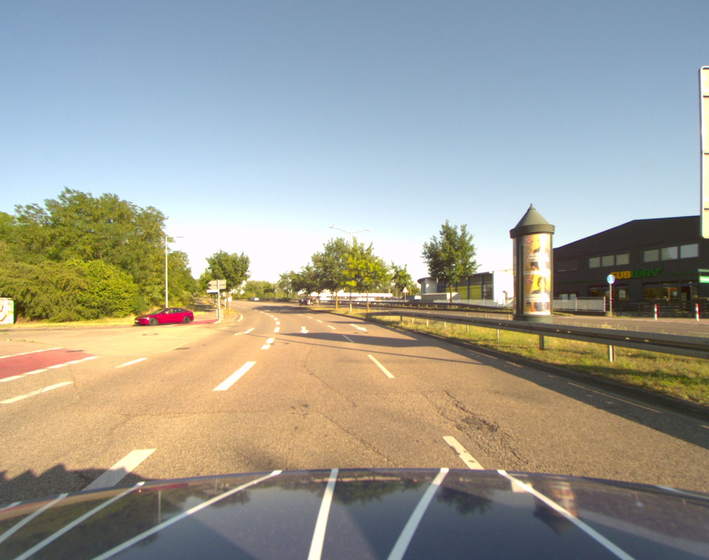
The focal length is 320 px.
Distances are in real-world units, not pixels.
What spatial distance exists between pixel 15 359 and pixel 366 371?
11308 millimetres

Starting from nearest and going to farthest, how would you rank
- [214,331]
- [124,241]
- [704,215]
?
[704,215]
[214,331]
[124,241]

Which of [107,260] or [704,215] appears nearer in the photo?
[704,215]

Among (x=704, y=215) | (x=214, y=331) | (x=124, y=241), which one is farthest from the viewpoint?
(x=124, y=241)

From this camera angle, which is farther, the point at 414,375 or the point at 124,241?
the point at 124,241

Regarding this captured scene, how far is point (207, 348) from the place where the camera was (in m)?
12.2

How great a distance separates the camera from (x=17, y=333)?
17779mm

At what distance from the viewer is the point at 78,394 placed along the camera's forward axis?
5899mm

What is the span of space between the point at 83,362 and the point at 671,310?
35933 millimetres

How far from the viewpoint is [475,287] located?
55.4 m

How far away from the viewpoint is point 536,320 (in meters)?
14.0

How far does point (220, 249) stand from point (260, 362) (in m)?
33.8

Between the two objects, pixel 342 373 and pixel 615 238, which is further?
pixel 615 238

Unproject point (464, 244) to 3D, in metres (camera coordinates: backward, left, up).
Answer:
(-36.88, -11.94, 3.79)

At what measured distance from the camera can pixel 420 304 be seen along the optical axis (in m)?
42.6

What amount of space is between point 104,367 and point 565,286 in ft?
135

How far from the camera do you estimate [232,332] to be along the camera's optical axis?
60.5 feet

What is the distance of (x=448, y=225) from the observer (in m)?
37.5

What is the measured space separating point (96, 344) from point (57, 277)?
59.4ft

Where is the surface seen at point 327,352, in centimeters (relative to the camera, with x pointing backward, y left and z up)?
(-1086, 96, -249)

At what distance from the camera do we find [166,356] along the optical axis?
10.4 metres

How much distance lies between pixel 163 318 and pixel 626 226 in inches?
1634

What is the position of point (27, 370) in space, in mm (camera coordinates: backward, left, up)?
(-8080, 8883, -2426)
